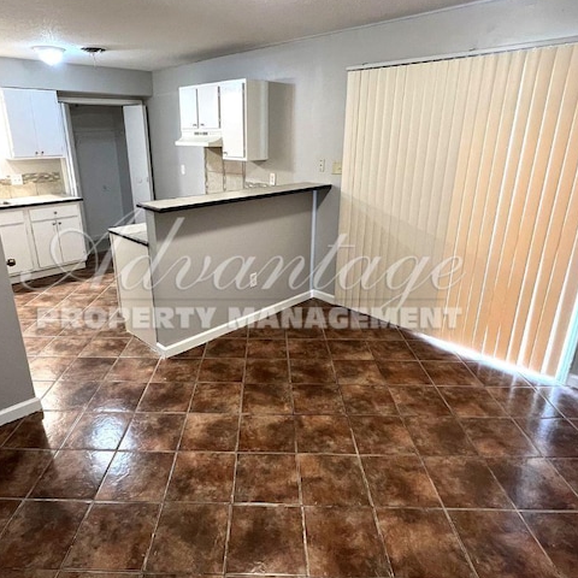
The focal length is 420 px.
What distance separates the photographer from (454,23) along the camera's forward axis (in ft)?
8.87

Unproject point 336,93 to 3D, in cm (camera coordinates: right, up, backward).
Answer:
(38, 159, -337)

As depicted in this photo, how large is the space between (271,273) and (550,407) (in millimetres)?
2154

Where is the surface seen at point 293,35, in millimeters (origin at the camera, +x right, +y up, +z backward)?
(26, 2076, -3346)

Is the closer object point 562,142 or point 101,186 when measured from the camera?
point 562,142

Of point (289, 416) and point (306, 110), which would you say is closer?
point (289, 416)

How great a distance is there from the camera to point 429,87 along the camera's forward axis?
2854mm

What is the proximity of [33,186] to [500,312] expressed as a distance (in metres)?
4.89

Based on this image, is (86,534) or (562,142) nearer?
(86,534)

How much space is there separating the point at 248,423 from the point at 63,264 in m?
3.48

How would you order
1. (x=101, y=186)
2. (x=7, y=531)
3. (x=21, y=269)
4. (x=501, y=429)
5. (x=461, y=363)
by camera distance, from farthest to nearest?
(x=101, y=186) → (x=21, y=269) → (x=461, y=363) → (x=501, y=429) → (x=7, y=531)

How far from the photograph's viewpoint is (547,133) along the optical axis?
97.1 inches

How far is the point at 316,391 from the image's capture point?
2691 millimetres

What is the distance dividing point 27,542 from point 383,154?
311 centimetres

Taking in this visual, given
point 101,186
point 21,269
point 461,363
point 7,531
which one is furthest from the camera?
point 101,186

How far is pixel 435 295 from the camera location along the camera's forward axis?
10.7 feet

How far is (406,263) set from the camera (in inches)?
132

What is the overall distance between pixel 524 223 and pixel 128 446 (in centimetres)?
265

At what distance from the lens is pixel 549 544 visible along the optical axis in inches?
70.1

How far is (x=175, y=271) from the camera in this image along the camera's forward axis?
114 inches

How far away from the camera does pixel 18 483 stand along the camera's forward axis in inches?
74.3

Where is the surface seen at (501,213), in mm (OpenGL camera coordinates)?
(1338, 484, -2756)

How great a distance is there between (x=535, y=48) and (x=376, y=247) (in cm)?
161
